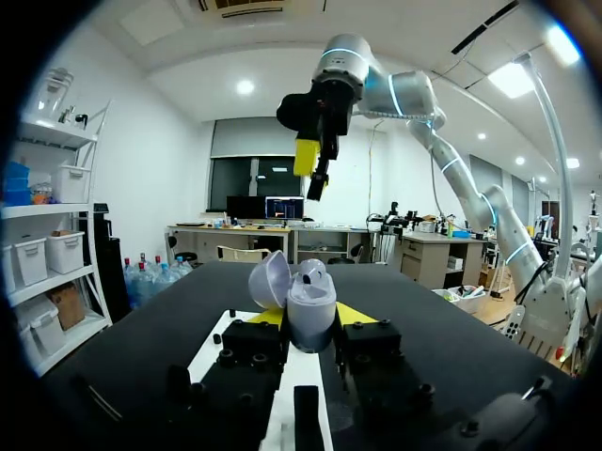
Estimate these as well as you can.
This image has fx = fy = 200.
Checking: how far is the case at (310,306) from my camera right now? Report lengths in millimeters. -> 90
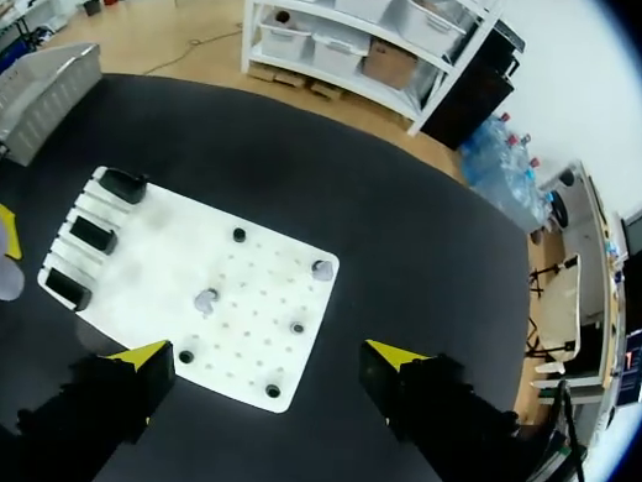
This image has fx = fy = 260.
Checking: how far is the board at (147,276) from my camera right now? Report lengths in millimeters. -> 198
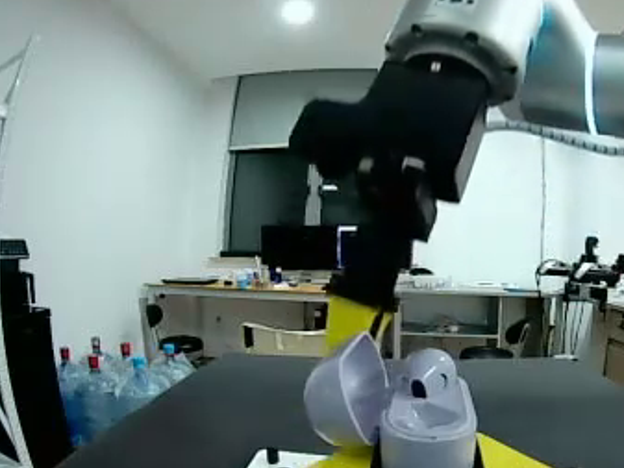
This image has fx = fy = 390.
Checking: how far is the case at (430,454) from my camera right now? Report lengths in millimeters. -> 79
